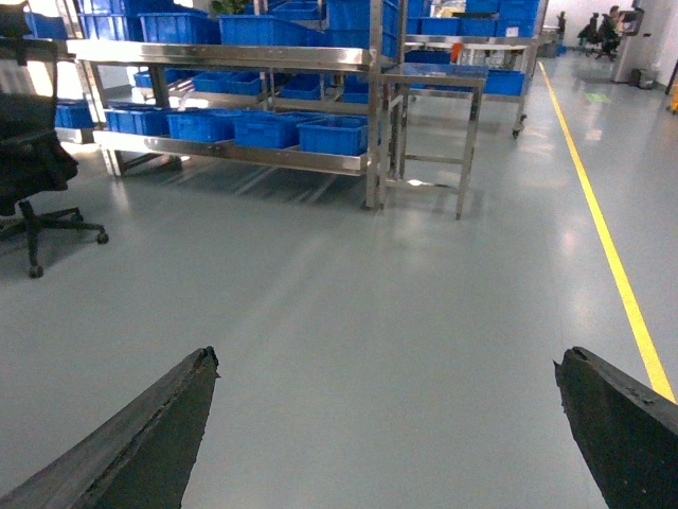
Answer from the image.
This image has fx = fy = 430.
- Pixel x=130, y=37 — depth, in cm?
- 247.0 centimeters
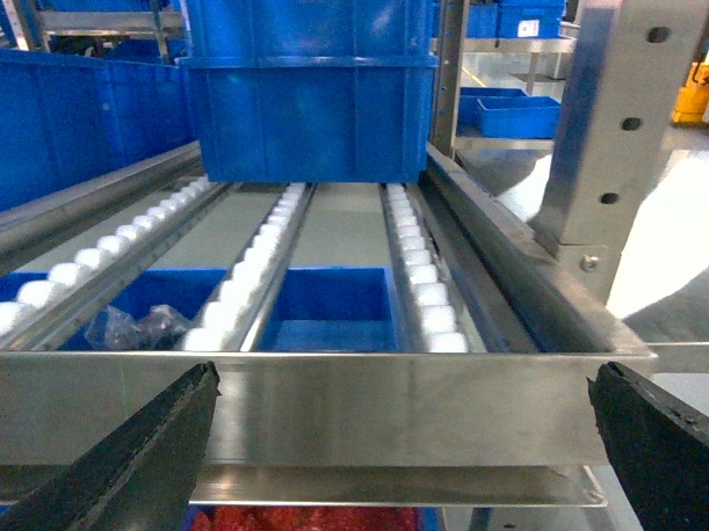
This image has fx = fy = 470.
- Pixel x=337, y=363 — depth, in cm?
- 21.9 centimeters
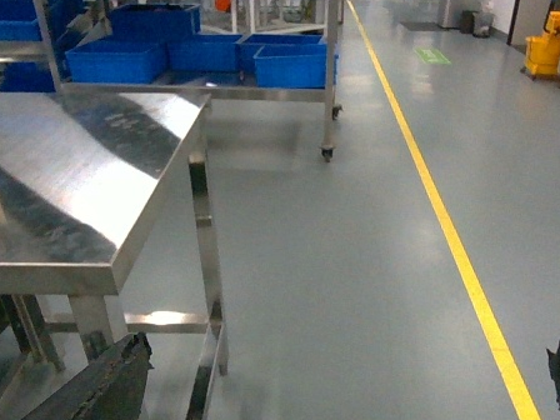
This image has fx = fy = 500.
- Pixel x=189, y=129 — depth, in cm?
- 87.3 centimeters
